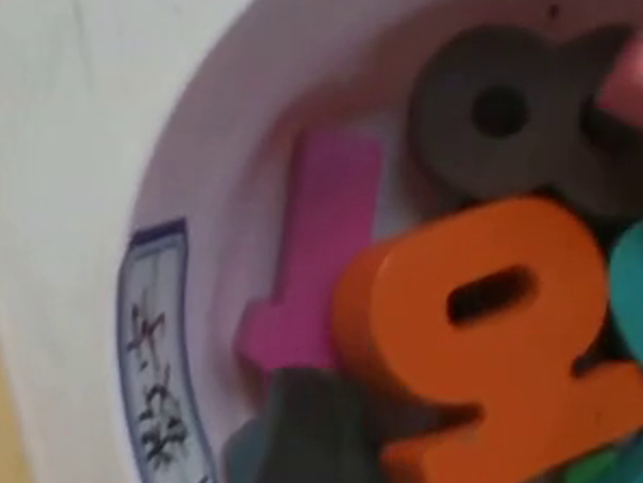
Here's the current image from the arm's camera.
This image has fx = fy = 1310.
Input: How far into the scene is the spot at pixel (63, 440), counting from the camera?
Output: 18.7 cm, roughly.
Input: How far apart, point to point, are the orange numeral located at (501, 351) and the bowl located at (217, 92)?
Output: It's about 5.0 cm.
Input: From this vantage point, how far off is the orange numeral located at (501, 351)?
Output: The depth is 17.3 cm.
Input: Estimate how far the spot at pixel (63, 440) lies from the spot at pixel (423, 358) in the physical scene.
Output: Roughly 5.4 cm.
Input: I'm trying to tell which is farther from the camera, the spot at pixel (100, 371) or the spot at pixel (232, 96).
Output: The spot at pixel (100, 371) is further.
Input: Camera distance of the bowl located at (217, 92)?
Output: Depth: 15.8 cm.
